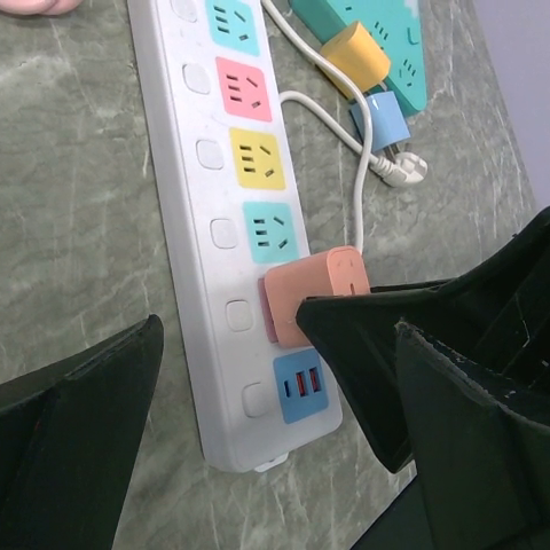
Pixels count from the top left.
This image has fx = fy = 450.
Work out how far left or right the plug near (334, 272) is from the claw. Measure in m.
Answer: right 0.022
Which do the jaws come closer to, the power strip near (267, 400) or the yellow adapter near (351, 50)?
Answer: power strip
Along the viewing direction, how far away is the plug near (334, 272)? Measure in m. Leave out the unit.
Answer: 0.197
